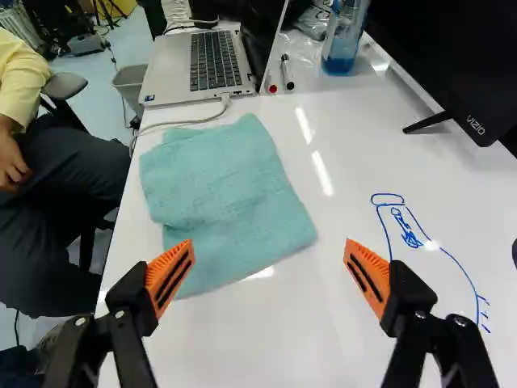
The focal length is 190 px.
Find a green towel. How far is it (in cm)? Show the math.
Position in the image: (218, 190)
Endpoints: (154, 221), (286, 178)
Span in pixels = √((286 − 154)² + (221 − 178)²) = 139 px
Real span ≈ 17.0 cm
Distance from the camera = focal length × real span ÷ span in pixels = 190 × 17.0 ÷ 139 = 23.2 cm
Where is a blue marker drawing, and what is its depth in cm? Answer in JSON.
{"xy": [392, 201], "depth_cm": 25.6}
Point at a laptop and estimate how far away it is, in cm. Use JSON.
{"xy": [203, 64], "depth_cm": 42.7}
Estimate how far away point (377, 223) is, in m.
0.240
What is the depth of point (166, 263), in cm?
14.1
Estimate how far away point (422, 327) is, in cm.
9.7
